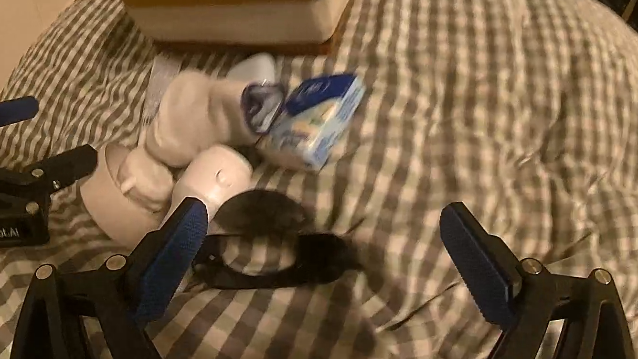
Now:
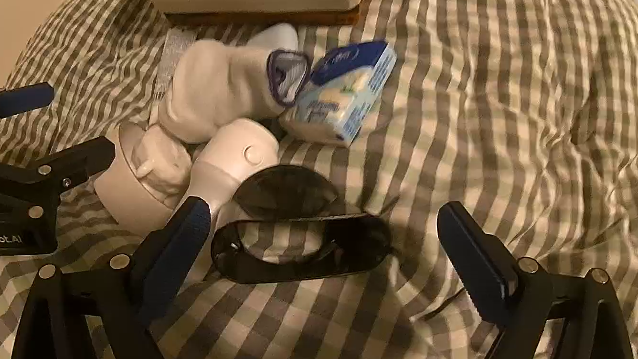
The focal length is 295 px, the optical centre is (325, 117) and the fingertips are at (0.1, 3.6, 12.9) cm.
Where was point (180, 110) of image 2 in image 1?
[165, 136]
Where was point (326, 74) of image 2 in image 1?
[299, 105]
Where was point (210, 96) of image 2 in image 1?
[192, 124]
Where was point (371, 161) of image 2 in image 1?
[338, 186]
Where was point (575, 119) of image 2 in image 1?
[544, 139]
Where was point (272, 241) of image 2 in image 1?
[250, 258]
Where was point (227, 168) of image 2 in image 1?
[205, 191]
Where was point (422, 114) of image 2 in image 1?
[387, 141]
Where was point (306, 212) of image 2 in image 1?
[278, 231]
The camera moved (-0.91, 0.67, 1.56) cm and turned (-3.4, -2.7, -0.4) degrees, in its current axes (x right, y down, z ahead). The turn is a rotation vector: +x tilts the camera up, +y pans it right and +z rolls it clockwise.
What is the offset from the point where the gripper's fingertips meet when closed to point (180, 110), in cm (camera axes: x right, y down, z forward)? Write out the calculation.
In image 1: (165, 136)
Lens distortion: too large to triangulate
Estimated depth ≈ 16.6 cm
Right of the camera ≈ -8.9 cm
Down from the camera ≈ -0.4 cm
From the fingertips = (right, down, depth) − fingertips = (-8.9, -0.4, 16.6) − (0.1, 3.6, 12.9) = (-9.0, -4.0, 3.7) cm
Between the fingers? no
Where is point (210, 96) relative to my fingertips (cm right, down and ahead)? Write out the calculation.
In image 1: (192, 124)
Lens distortion: too large to triangulate
Estimated depth ≈ 16.8 cm
Right of the camera ≈ -6.9 cm
Down from the camera ≈ -1.2 cm
From the fingertips = (right, down, depth) − fingertips = (-6.9, -1.2, 16.8) − (0.1, 3.6, 12.9) = (-7.0, -4.8, 3.9) cm
Between the fingers? no
